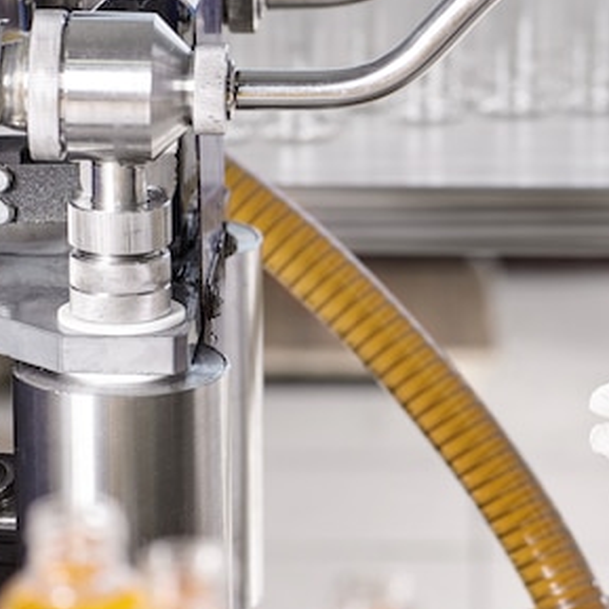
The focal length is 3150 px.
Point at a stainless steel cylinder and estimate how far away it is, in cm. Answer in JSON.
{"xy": [245, 397], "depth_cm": 178.6}
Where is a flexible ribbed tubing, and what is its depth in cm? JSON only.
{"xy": [433, 409], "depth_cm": 195.6}
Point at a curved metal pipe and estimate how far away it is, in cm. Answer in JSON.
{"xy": [479, 3], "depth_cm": 159.5}
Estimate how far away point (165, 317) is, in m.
1.563
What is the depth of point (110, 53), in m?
1.509
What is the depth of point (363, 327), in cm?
195.6
